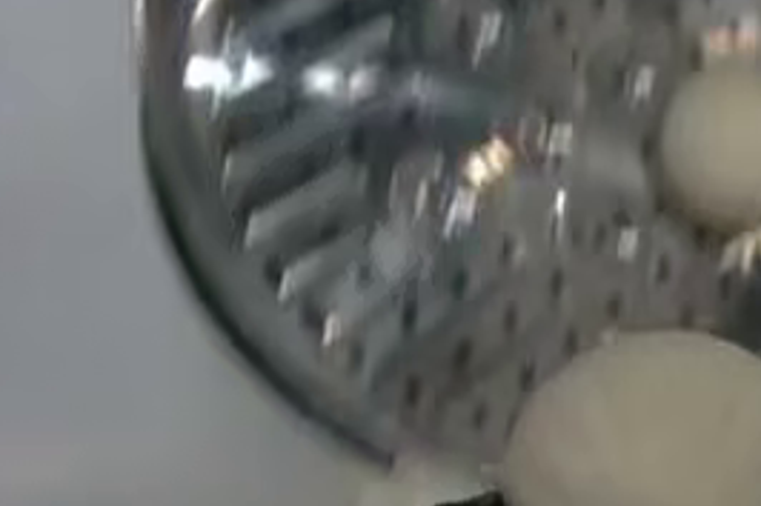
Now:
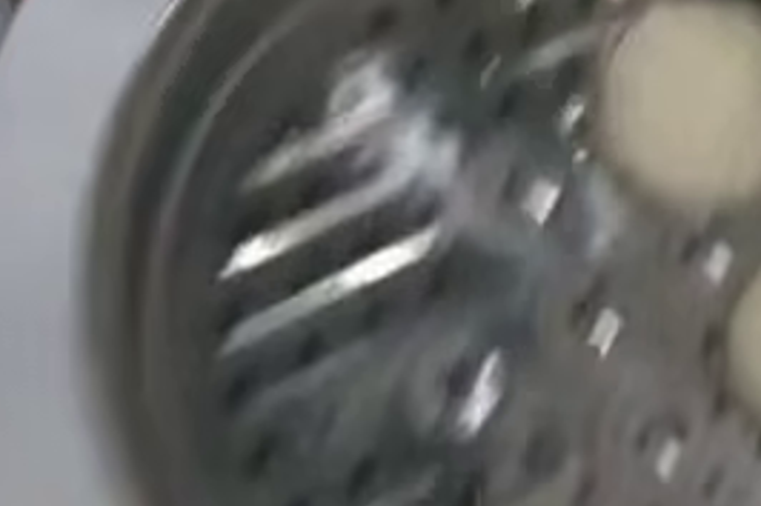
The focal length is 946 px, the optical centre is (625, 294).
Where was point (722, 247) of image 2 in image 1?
[645, 68]
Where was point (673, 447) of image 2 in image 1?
[628, 235]
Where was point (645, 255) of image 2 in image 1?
[580, 84]
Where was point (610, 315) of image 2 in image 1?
[561, 126]
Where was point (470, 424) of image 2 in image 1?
[453, 231]
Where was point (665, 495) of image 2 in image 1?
[625, 281]
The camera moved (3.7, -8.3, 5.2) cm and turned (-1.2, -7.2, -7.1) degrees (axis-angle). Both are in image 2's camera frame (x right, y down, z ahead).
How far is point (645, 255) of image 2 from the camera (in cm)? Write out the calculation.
Match in image 1: (580, 84)
Lens distortion: small
Without the rotation = (580, 84) rotated by (1.2, 7.2, 7.1) degrees = (727, 66)
Disparity in y = 66 - 255 = -189 px
Pixels from centre = 66 - 294 = -228 px
Depth = (focal length * move down - pixels from centre * move ahead) / disparity = (946 * (-8.3) - (-228) * 5.2) / (-189) = (-7851.8 - (-1185.6)) / (-189) = -6666.2 / (-189) = 35.3 cm
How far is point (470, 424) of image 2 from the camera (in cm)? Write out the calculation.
Match in image 1: (453, 231)
Lens distortion: small
Without the rotation = (453, 231) rotated by (1.2, 7.2, 7.1) degrees = (583, 199)
Disparity in y = 199 - 424 = -225 px
Pixels from centre = 199 - 294 = -95 px
Depth = (focal length * move down - pixels from centre * move ahead) / disparity = (946 * (-8.3) - (-95) * 5.2) / (-225) = (-7851.8 - (-494)) / (-225) = -7357.8 / (-225) = 32.7 cm
